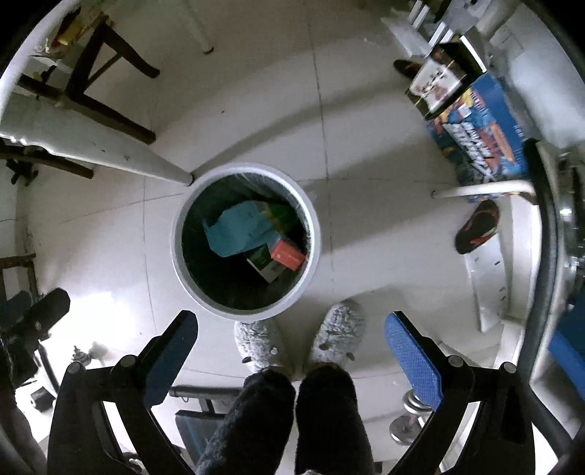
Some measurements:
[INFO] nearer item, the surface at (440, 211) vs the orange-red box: orange-red box
